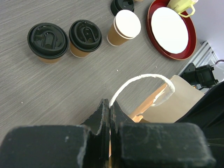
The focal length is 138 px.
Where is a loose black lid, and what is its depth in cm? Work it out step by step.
Location: (122, 5)
Edge pixels: (110, 7), (134, 7)
Size in the image = 134 - 110 = 24 px
Physical size ≈ 9.1 cm
Depth = focal length · physical size / size in the image = 138 · 9.1 / 24 = 52.3 cm
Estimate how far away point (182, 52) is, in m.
0.639
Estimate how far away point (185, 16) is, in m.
0.613
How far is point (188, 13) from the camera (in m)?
0.722
